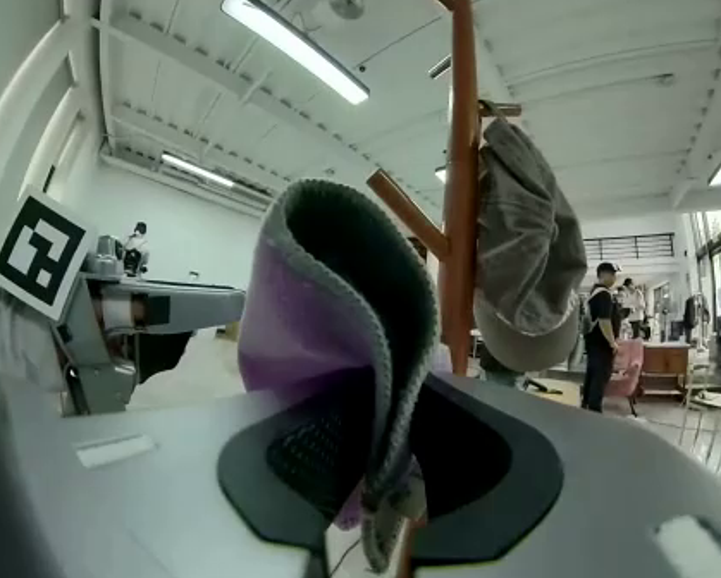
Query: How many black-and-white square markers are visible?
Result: Just one
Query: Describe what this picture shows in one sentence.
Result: A gripper holds a purple piece of fabric with a grey stitched edge near a wooden stand with a grey cap hanging on it, in a large white room with people in the background.
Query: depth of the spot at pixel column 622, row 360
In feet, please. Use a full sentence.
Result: The z-distance from the camera to the spot at pixel column 622, row 360 is 7.0ft.
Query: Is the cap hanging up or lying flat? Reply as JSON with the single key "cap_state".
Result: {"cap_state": "hanging up"}
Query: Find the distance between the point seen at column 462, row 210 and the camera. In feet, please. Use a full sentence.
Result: Measured from the camera, the point seen at column 462, row 210 is 0.7ft away.
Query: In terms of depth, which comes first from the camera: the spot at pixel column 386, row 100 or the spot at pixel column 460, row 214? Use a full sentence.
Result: Comparing how far the spot at pixel column 386, row 100 and the spot at pixel column 460, row 214 are from the camera, the nearer is the spot at pixel column 460, row 214.
